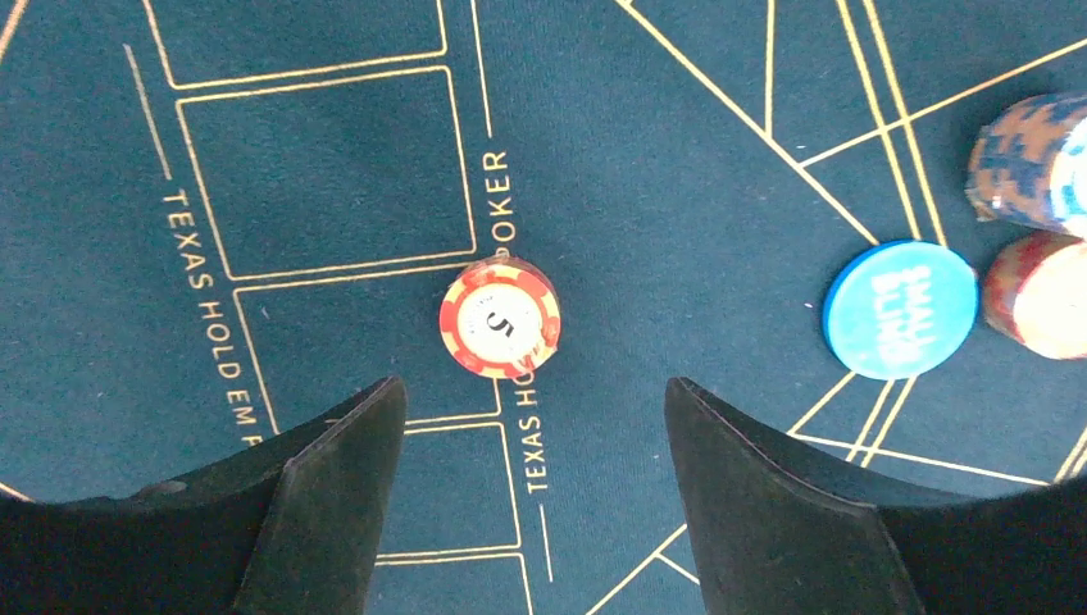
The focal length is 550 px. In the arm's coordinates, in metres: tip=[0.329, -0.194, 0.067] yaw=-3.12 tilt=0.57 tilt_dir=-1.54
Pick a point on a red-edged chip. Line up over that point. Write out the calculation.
Red-edged chip: pixel (500, 320)
Where the gripper would land: (540, 337)
Offset right in the picture ≈ -0.014 m
Offset up in the picture ≈ 0.005 m
Picture right, in the arm's axes = (cos(yaw), sin(yaw)) = (cos(-3.12), sin(-3.12)) = (-1.000, -0.022)
Picture up, in the arm's axes = (-sin(yaw), cos(yaw)) = (0.022, -1.000)
Move = offset right × picture right + offset up × picture up = -0.014 × (-1.000, -0.022) + 0.005 × (0.022, -1.000) = (0.014, -0.005) m
Goal = tip + move = (0.329, -0.194) + (0.014, -0.005) = (0.343, -0.199) m
Length of the move = √(0.014² + (-0.005)²) = 0.015 m
Lined up to begin with (within 0.02 m)? 0.015 < 0.02, so yes
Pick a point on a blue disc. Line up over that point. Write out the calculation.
Blue disc: pixel (900, 306)
Where the gripper would land: (540, 337)
Offset right in the picture ≈ 0.123 m
Offset up in the picture ≈ 0.009 m
Picture right, in the arm's axes = (cos(yaw), sin(yaw)) = (cos(-3.12), sin(-3.12)) = (-1.000, -0.022)
Picture up, in the arm's axes = (-sin(yaw), cos(yaw)) = (0.022, -1.000)
Move = offset right × picture right + offset up × picture up = 0.123 × (-1.000, -0.022) + 0.009 × (0.022, -1.000) = (-0.123, -0.012) m
Goal = tip + move = (0.329, -0.194) + (-0.123, -0.012) = (0.206, -0.206) m
Length of the move = √((-0.123)² + (-0.012)²) = 0.124 m
Lined up to begin with (within 0.02 m)? 0.124 ≥ 0.02, so no
